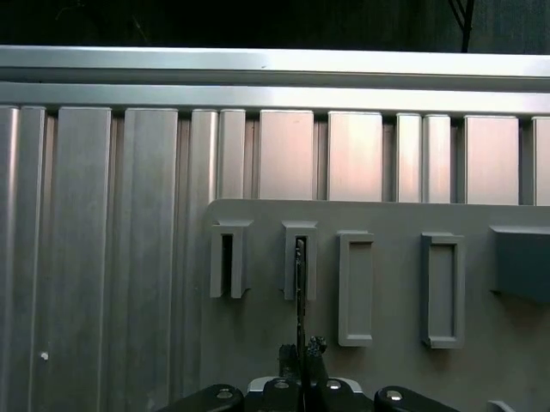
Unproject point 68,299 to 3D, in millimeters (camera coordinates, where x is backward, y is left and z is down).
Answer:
(-194, 118, 51)

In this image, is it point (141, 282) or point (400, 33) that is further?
point (400, 33)

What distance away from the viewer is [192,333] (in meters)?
0.193

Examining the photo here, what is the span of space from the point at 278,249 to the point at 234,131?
0.236 ft

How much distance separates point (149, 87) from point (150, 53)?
0.020m

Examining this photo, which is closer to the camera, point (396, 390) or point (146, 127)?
point (396, 390)

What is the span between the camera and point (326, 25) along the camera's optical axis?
103.4cm

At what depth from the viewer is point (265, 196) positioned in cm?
19.4

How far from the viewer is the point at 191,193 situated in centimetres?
19.6

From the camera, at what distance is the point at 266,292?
0.613 feet

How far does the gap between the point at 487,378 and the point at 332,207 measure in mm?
127

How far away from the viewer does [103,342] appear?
0.193 m

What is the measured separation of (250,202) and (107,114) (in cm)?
10.0

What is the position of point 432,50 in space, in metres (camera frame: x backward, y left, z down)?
(-1.031, -0.486, -0.491)

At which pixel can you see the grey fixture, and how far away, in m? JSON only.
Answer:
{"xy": [387, 361], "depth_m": 0.185}

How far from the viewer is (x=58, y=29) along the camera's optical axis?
1.046m

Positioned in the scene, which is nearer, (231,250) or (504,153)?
(231,250)

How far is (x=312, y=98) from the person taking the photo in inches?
7.74
